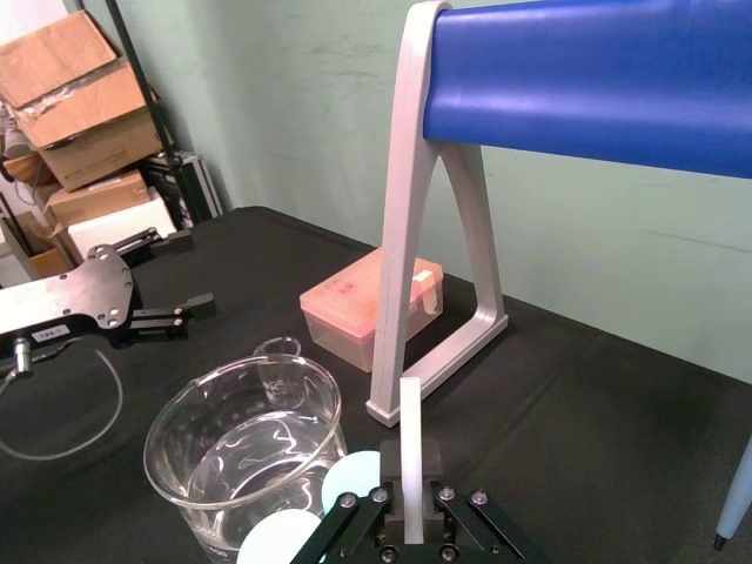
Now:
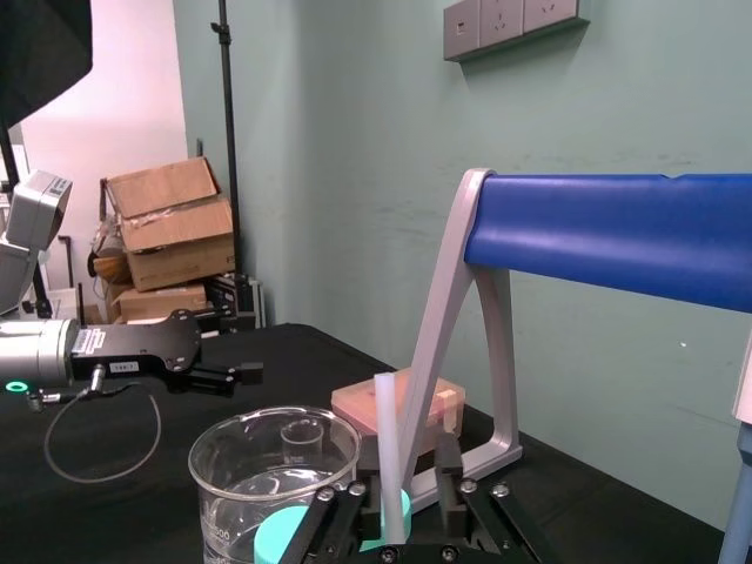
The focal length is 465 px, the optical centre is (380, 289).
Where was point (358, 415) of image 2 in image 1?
[332, 319]
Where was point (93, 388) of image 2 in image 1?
[21, 369]
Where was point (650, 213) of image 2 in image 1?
[670, 50]
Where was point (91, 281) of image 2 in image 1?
[11, 187]
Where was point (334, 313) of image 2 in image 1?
[287, 178]
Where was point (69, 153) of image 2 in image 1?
out of view
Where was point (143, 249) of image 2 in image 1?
[54, 143]
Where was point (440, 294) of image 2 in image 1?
[400, 183]
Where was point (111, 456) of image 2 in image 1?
[81, 408]
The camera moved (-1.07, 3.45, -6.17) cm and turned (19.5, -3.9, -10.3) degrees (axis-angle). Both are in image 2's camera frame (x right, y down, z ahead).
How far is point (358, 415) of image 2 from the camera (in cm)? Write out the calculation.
Match in image 1: (332, 319)
Lens distortion: small
With the camera's turn undone = (332, 319) rotated by (-19.5, 3.9, 10.3) degrees = (341, 479)
Parallax in y = 479 − 415 = 64 px
Pixels from centre = 479 − 289 = 190 px
Depth = (focal length × move down − pixels from centre × move ahead) / parallax = (465 × 3.45 − 190 × (-6.17)) / 64 = (1604.25 − (-1172.3)) / 64 = 2776.55 / 64 = 43.4 cm
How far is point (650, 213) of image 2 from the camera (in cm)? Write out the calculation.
Match in image 1: (670, 50)
Lens distortion: small
With the camera's turn undone = (670, 50) rotated by (-19.5, 3.9, 10.3) degrees = (710, 273)
Parallax in x = 710 − 650 = 60 px
Pixels from centre = 710 − 380 = 330 px
Depth = (focal length × move right − pixels from centre × move ahead) / parallax = (465 × (-1.07) − 330 × (-6.17)) / 60 = (-497.55 − (-2036.1)) / 60 = 1538.55 / 60 = 25.6 cm
